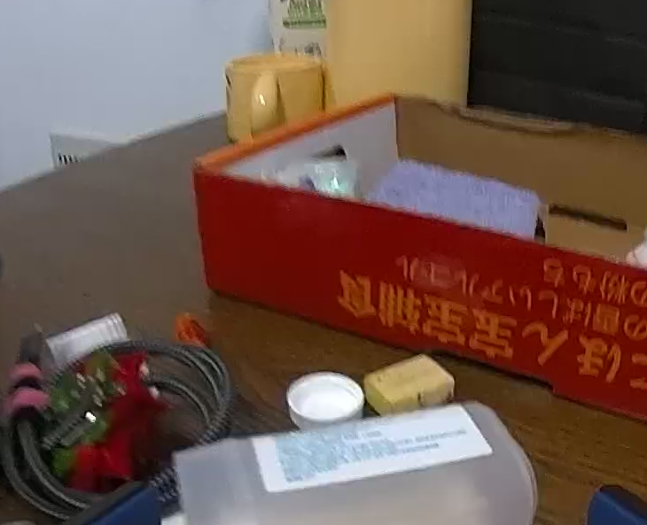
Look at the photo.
Prompt: Tell me if point <87, 372> is farther away than point <57, 204>.
A: No
B: Yes
Response: A

Prompt: Tell me if point <426, 366> is farther away than point <129, 26>.
A: Yes
B: No
Response: B

Prompt: Tell me if point <588, 343> is farther away than point <170, 37>.
A: Yes
B: No
Response: B

